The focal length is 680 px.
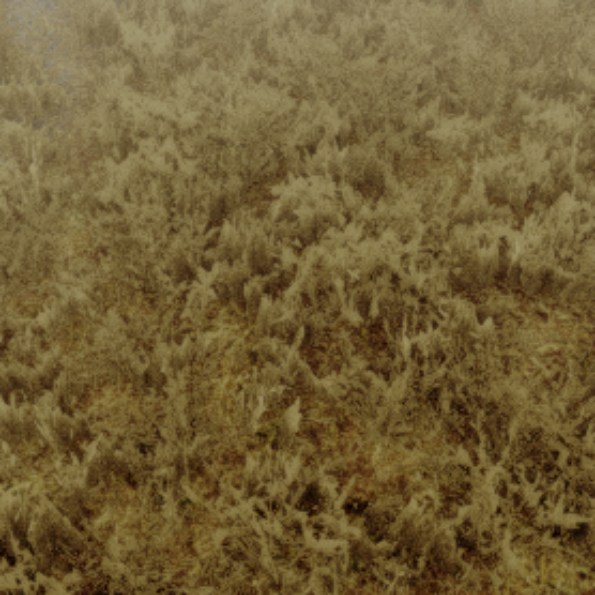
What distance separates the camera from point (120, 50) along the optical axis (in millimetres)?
5460

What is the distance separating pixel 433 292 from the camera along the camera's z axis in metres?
3.83

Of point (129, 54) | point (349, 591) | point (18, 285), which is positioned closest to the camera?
point (349, 591)

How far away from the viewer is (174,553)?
3347 mm

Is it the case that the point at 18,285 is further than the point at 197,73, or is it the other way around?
the point at 197,73

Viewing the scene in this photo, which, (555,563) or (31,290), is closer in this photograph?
(555,563)

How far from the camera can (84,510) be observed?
11.3 ft

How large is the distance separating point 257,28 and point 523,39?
7.03ft

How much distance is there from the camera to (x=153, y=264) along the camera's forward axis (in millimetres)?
3923

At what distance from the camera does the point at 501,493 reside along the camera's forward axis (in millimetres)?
3566

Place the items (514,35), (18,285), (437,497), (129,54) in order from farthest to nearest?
(129,54) > (514,35) > (18,285) > (437,497)

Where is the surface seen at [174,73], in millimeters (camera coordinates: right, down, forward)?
(-1039, -1887, 5454)

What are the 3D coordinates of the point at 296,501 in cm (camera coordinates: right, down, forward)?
(-2, 85, 327)

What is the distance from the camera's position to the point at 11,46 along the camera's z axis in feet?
16.7

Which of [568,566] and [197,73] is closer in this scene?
[568,566]

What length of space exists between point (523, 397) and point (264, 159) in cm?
230

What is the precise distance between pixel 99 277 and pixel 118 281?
180mm

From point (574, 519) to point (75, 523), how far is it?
2.15 meters

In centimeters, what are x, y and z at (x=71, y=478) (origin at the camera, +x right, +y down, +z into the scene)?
(-100, 75, 314)

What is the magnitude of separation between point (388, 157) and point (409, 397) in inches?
70.6

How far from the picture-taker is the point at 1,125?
4.70 m

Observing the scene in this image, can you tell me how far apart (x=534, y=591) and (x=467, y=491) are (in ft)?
1.43

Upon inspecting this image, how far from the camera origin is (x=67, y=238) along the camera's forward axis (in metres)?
4.47
